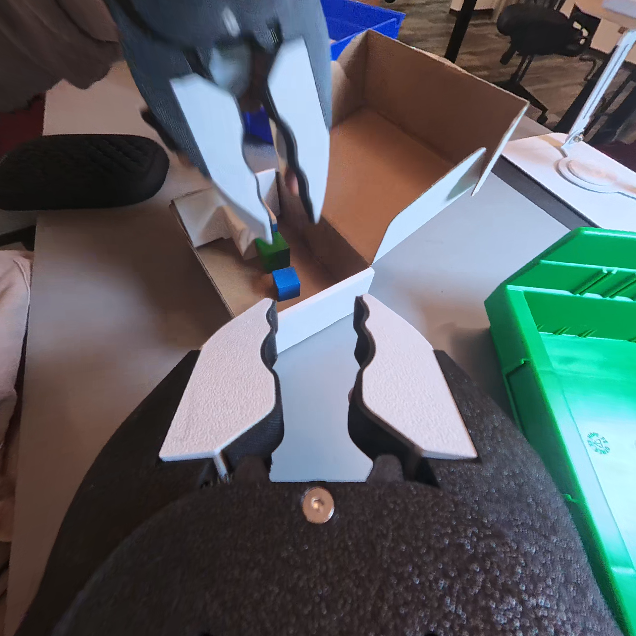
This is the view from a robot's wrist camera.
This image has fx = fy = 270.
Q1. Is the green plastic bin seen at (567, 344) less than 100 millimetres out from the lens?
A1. no

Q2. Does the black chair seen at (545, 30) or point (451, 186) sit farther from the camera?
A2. the black chair seen at (545, 30)

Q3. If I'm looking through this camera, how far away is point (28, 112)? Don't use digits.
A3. five hundred fifty-six millimetres

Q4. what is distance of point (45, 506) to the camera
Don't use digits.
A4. one hundred sixty-one millimetres

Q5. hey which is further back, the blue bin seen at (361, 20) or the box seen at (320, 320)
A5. the blue bin

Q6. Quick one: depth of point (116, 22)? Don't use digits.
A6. one hundred ten millimetres

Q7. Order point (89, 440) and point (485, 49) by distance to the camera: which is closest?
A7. point (89, 440)

